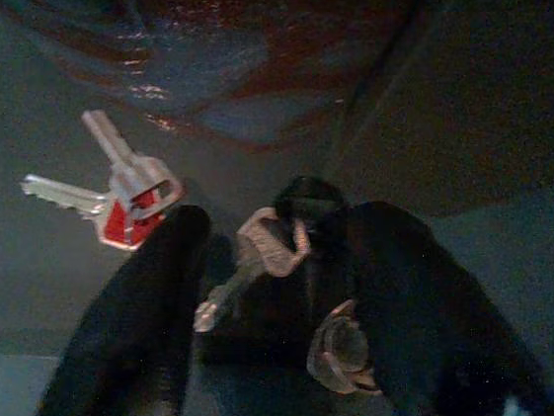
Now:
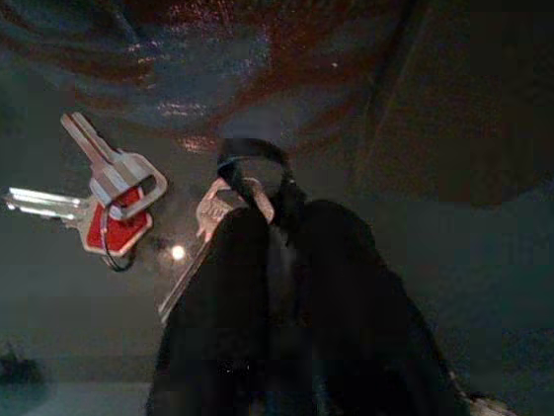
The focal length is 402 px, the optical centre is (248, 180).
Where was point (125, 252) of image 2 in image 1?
[137, 246]
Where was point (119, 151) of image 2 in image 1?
[138, 154]
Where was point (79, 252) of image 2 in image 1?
[93, 242]
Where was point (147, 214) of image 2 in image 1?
[159, 215]
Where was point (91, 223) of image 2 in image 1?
[108, 218]
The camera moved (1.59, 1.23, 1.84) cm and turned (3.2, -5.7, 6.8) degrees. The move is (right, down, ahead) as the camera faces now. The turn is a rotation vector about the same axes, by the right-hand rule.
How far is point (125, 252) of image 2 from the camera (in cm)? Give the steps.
Same point in image 1: (137, 246)
Lens distortion: small
Without the rotation = (137, 246) rotated by (-3.2, 5.7, -6.8) degrees = (188, 278)
Disparity in x = 188 - 125 = 63 px
Pixels from centre = 188 - 248 = -60 px
Depth = (focal length * move right - pixels from centre * move ahead) / disparity = (402 * 1.59 - (-60) * 1.84) / 63 = (639.18 - (-110.4)) / 63 = 749.58 / 63 = 11.9 cm
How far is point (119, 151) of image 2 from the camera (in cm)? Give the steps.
Same point in image 1: (138, 154)
Lens distortion: small
Without the rotation = (138, 154) rotated by (-3.2, 5.7, -6.8) degrees = (179, 187)
Disparity in x = 179 - 119 = 60 px
Pixels from centre = 179 - 248 = -69 px
Depth = (focal length * move right - pixels from centre * move ahead) / disparity = (402 * 1.59 - (-69) * 1.84) / 60 = (639.18 - (-126.96)) / 60 = 766.14 / 60 = 12.8 cm
